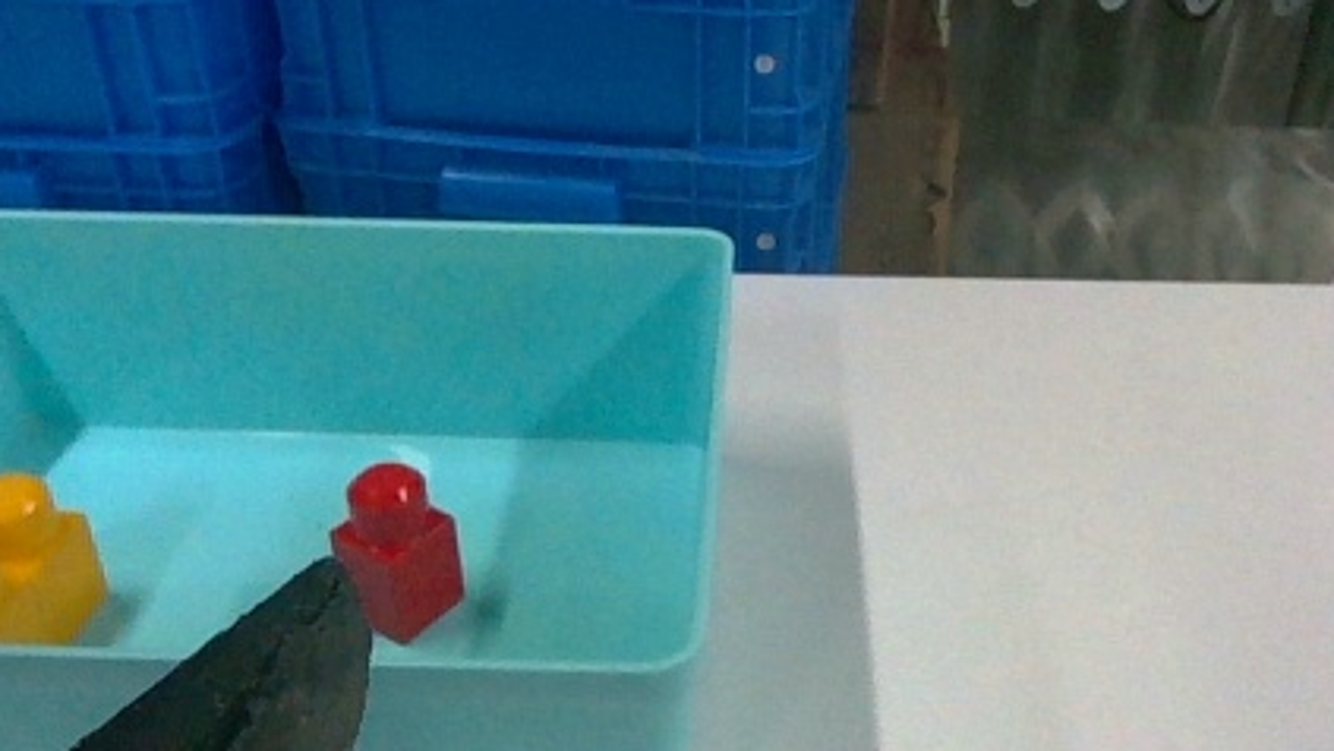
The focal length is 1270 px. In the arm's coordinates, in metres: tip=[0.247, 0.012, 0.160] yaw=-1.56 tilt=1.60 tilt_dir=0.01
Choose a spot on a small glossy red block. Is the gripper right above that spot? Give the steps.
Small glossy red block: pixel (392, 544)
Spot straight below the gripper: below the image
Offset right in the image ≈ -0.130 m
Offset up in the image ≈ 0.248 m
Image right, in the arm's axes = (cos(yaw), sin(yaw)) = (cos(-1.56), sin(-1.56)) = (0.011, -1.000)
Image up, in the arm's axes = (-sin(yaw), cos(yaw)) = (1.000, 0.011)
Move = offset right × image right + offset up × image up = -0.130 × (0.011, -1.000) + 0.248 × (1.000, 0.011) = (0.247, 0.133) m
New position = tip + move = (0.247, 0.012) + (0.247, 0.133) = (0.494, 0.145) m
Length of the move = √(0.247² + 0.133²) = 0.281 m
Lined up (within 0.02 m)? 0.281 ≥ 0.02, so no
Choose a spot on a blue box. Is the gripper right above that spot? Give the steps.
Blue box: pixel (562, 370)
Spot straight below the gripper: below the image
Offset right in the image ≈ -0.093 m
Offset up in the image ≈ 0.367 m
Image right, in the arm's axes = (cos(yaw), sin(yaw)) = (cos(-1.56), sin(-1.56)) = (0.011, -1.000)
Image up, in the arm's axes = (-sin(yaw), cos(yaw)) = (1.000, 0.011)
Move = offset right × image right + offset up × image up = -0.093 × (0.011, -1.000) + 0.367 × (1.000, 0.011) = (0.366, 0.097) m
New position = tip + move = (0.247, 0.012) + (0.366, 0.097) = (0.613, 0.109) m
Length of the move = √(0.366² + 0.097²) = 0.379 m
Lined up (within 0.02 m)? 0.379 ≥ 0.02, so no
